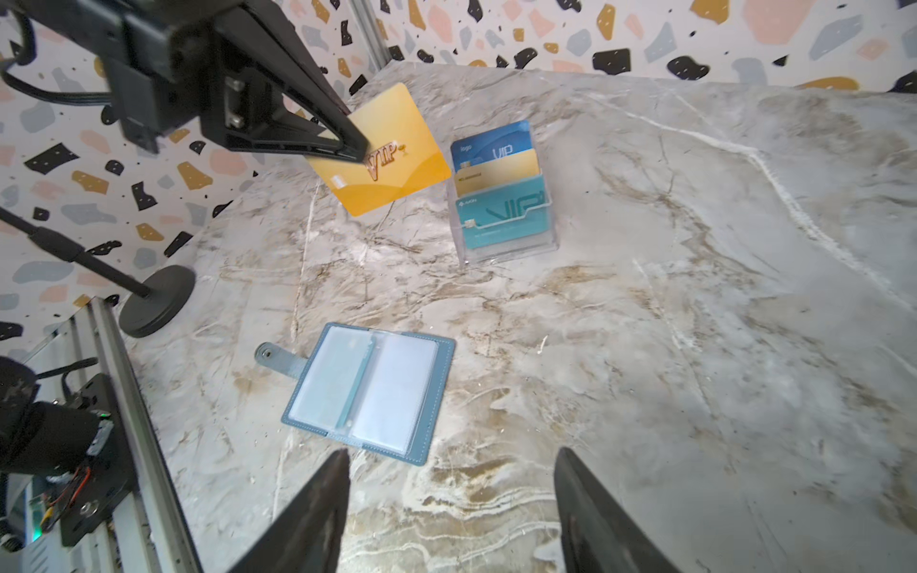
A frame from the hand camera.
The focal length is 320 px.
Does moving the blue card holder at [370, 378] to where the yellow-tan card at [406, 165] is mean moving it farther from the camera or closer to the camera?

Closer

Would the gripper's fingertips stop short of the teal VIP card at [504, 213] on a forward move of 400 millimetres? Reply YES or NO.

NO

On which side of the blue card holder at [370, 378] do the gripper's jaws appear in the photo, left or right?

Right

Which side should the gripper move toward to increase its distance from the teal VIP card at [504, 213]?

Left

State whether the fingertips appear to the right or left of the yellow-tan card at [406, 165] in the image.

Right

In the picture, does the path from the teal VIP card at [504, 213] to the blue card holder at [370, 378] go down or up?

Down

